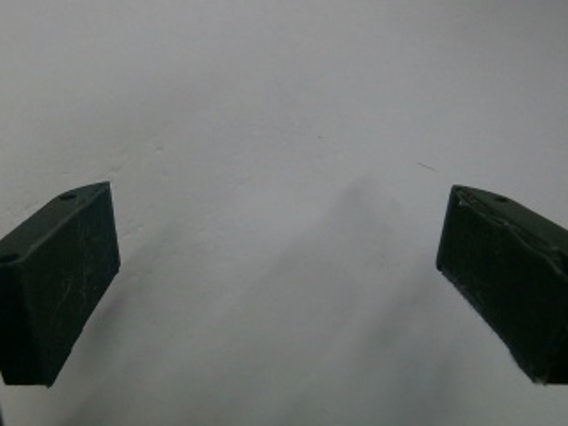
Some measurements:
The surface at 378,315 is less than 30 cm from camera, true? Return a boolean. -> True
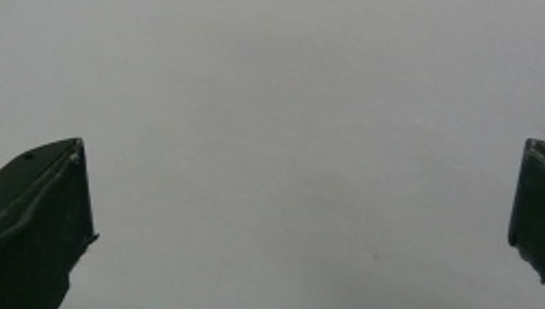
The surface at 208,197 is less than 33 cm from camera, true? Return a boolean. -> True
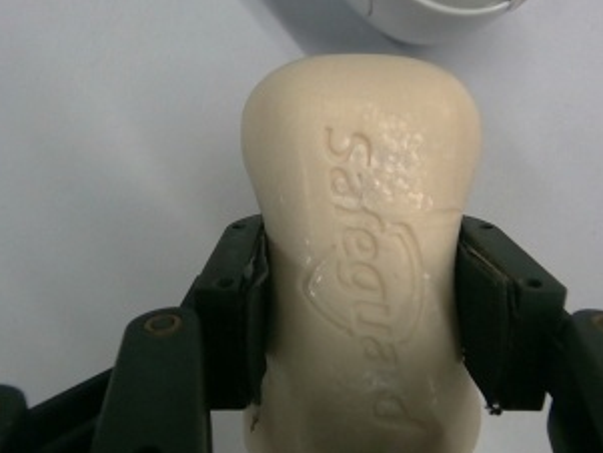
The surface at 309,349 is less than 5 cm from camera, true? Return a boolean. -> False
